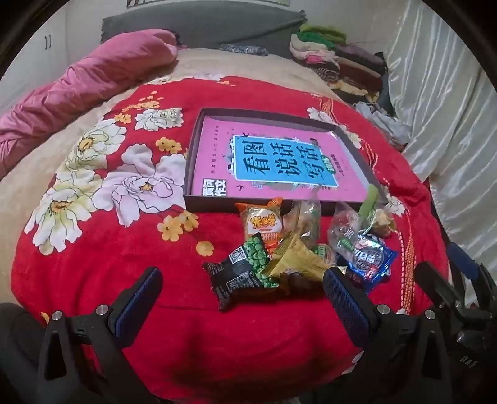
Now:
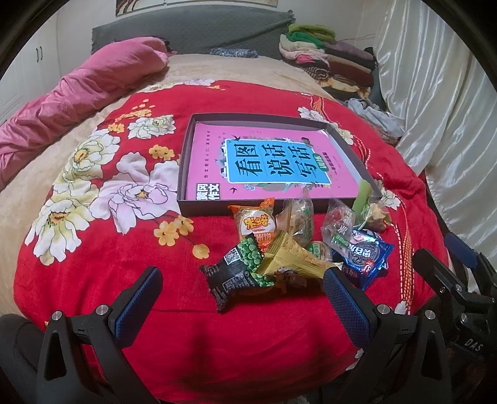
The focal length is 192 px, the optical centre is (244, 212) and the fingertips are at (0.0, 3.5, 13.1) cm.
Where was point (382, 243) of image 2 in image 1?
[387, 249]
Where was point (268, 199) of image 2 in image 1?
[276, 199]
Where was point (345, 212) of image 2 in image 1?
[352, 216]
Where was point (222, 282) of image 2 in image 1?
[226, 281]
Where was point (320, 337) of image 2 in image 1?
[322, 339]
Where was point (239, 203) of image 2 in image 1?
[245, 201]
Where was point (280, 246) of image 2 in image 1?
[288, 247]
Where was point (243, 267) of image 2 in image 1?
[248, 267]
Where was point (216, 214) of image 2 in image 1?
[222, 211]
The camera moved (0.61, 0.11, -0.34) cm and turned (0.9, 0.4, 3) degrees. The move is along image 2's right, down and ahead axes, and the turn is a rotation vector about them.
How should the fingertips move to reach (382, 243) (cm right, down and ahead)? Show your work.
In image 1: (387, 249)
Lens distortion: too large to triangulate
Depth by eye: about 18.9 cm
Right of the camera: about 17.0 cm
Down from the camera: about 3.8 cm
Offset = (right, down, depth) - fingertips = (17.0, 3.8, 18.9) - (0.0, 3.5, 13.1) = (17.0, 0.3, 5.8) cm
Would closing now pinch that exact spot? no
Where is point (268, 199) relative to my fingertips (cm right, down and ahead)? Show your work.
In image 1: (276, 199)
Lens distortion: small
With the camera's turn undone = (276, 199) rotated by (-0.9, -0.4, -3) degrees = (274, 200)
Disparity in x = 274 - 268 = 6 px, too small to triangulate
Depth by eye: about 21.1 cm
Right of the camera = (x - centre x) * depth / focal length = (268 - 244) * 21.1 / 192 = 2.6 cm
Down from the camera = (y - centre y) * depth / focal length = (199 - 212) * 21.1 / 192 = -1.4 cm
Offset = (right, down, depth) - fingertips = (2.6, -1.4, 21.1) - (0.0, 3.5, 13.1) = (2.6, -4.9, 8.0) cm
Would closing now pinch that exact spot? no
